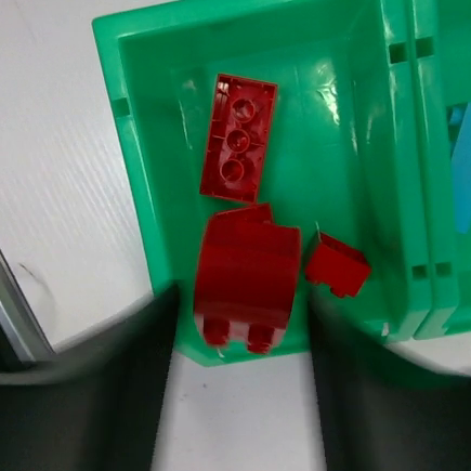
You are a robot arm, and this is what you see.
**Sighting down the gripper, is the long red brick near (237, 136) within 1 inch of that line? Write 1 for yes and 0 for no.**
1

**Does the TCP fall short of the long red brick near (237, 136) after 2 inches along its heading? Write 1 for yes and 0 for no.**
1

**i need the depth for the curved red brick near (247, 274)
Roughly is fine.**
About 6 inches

